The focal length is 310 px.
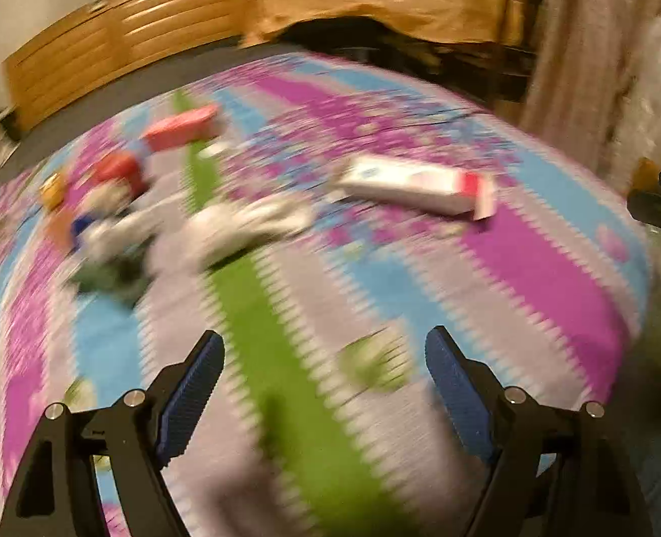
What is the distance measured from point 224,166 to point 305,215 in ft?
0.501

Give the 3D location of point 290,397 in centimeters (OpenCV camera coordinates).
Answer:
(-2.1, 7.0, 15.7)

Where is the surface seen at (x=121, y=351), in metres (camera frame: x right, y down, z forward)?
(-0.153, 0.063, 0.184)

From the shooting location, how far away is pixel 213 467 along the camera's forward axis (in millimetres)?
130

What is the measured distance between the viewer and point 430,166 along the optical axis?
0.262 meters

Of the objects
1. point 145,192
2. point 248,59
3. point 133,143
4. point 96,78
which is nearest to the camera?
point 145,192

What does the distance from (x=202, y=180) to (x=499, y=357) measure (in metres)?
0.332

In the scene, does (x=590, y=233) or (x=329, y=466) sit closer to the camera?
(x=329, y=466)

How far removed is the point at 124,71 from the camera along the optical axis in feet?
3.748

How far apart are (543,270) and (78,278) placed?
1.269 ft

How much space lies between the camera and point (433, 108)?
385 millimetres

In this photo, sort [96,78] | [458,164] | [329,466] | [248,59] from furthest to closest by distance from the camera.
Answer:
1. [96,78]
2. [248,59]
3. [458,164]
4. [329,466]

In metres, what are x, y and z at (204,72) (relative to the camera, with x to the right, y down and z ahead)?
(-0.413, -0.640, 0.805)

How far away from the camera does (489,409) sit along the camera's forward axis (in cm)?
6.8

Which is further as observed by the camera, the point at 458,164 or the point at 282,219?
the point at 458,164

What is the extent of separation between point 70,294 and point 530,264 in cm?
40.2

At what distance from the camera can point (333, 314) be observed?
0.192 m

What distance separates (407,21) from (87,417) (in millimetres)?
1497

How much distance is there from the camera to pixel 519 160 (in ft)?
0.950

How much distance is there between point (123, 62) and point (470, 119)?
175.7 cm

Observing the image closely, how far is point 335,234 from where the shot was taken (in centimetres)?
24.0

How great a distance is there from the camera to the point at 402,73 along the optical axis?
4.065 ft
